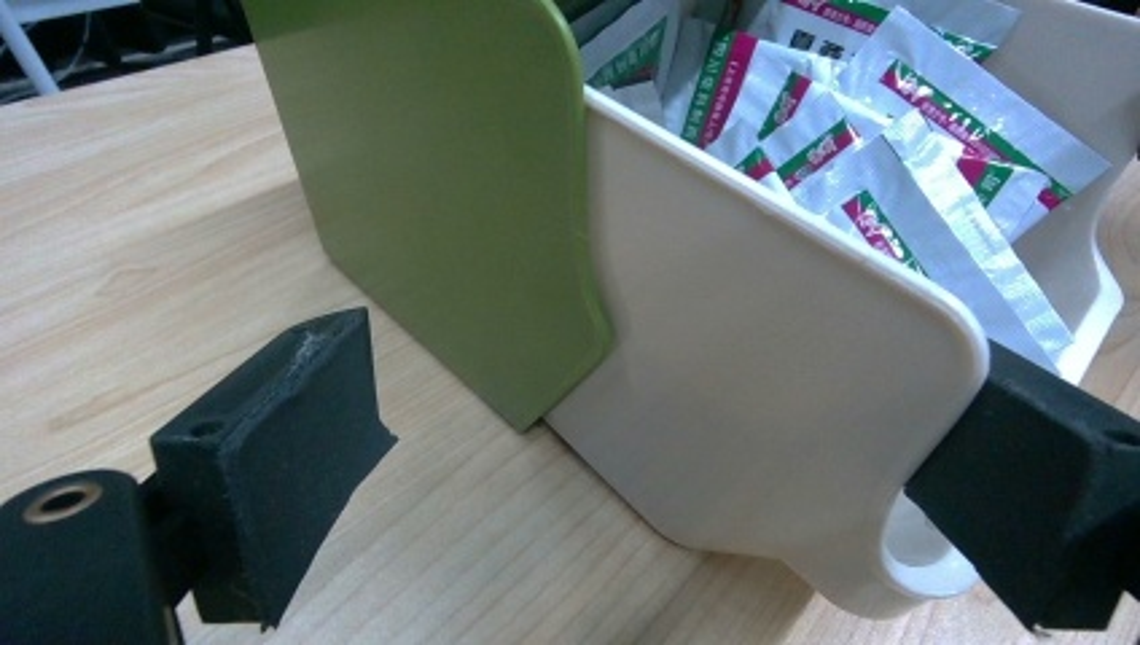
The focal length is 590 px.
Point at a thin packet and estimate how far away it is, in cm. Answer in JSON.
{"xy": [907, 73], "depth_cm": 15.7}
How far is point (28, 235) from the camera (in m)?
0.240
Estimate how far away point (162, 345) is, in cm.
20.3
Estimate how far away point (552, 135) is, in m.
0.101
